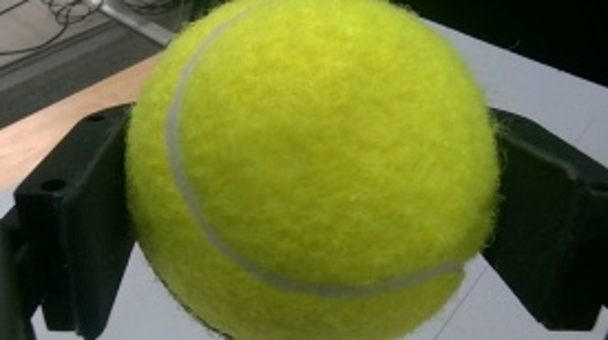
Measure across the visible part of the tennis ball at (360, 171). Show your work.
Physical span: about 6.8 cm
Endpoints: (129, 171), (496, 171)
Span in the image = 496 - 129 = 367 px
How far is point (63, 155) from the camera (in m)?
0.09
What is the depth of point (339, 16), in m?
0.08
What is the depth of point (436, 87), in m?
0.08
